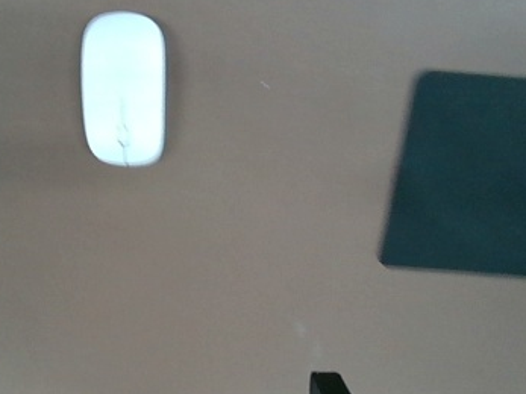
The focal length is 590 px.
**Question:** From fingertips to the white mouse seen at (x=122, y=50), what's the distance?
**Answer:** 296 mm

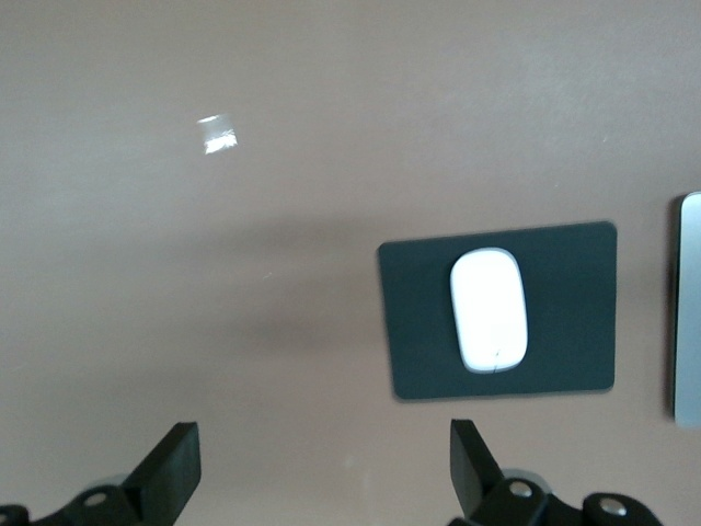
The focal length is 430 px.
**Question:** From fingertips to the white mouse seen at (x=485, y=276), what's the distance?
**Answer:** 247 mm

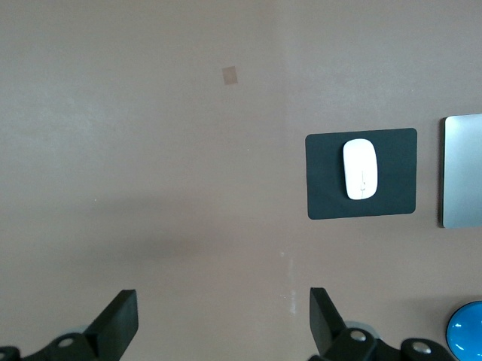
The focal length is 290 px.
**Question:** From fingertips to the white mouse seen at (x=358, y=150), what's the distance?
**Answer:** 443 mm

